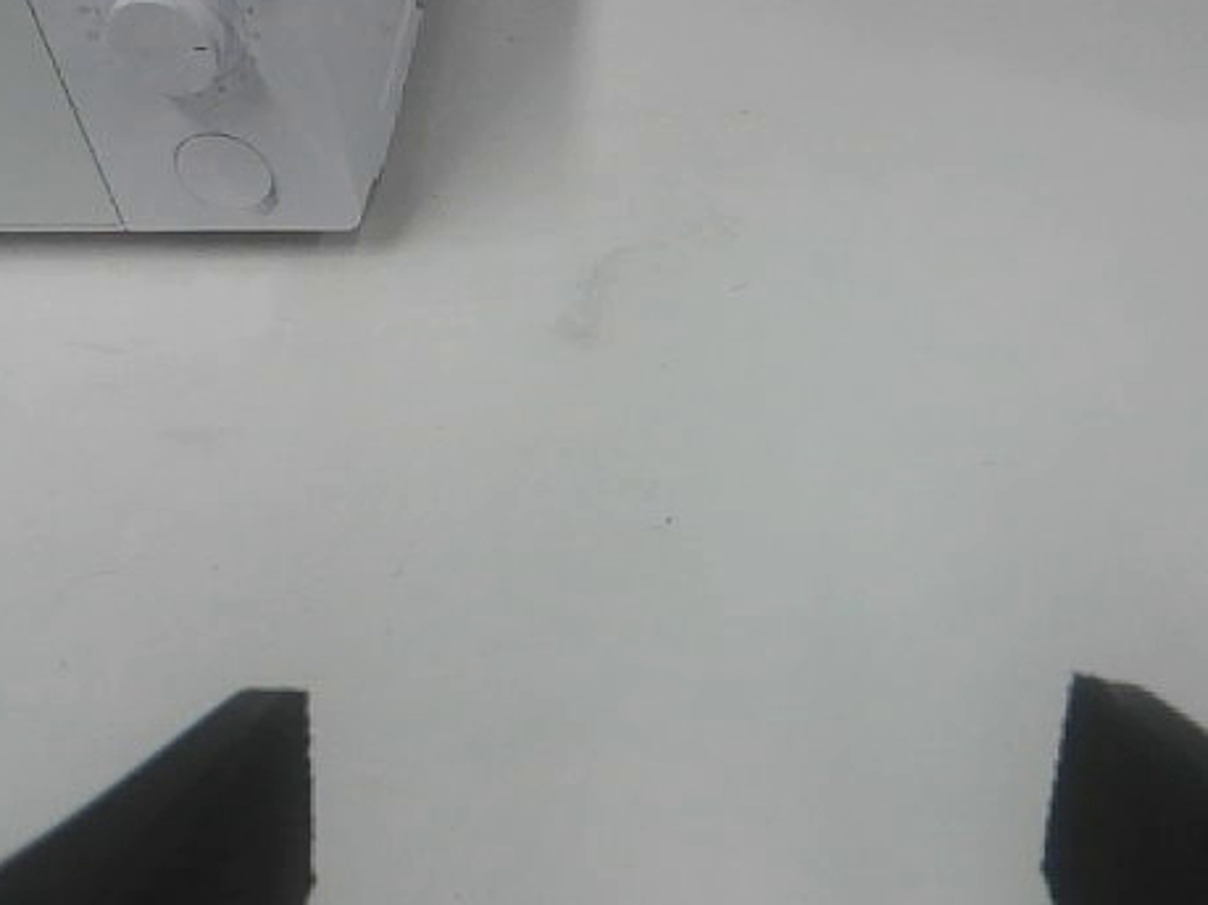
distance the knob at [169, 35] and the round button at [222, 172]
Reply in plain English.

Looks like 2.7 inches.

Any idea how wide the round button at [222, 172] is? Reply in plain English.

Best guess: 1.3 inches.

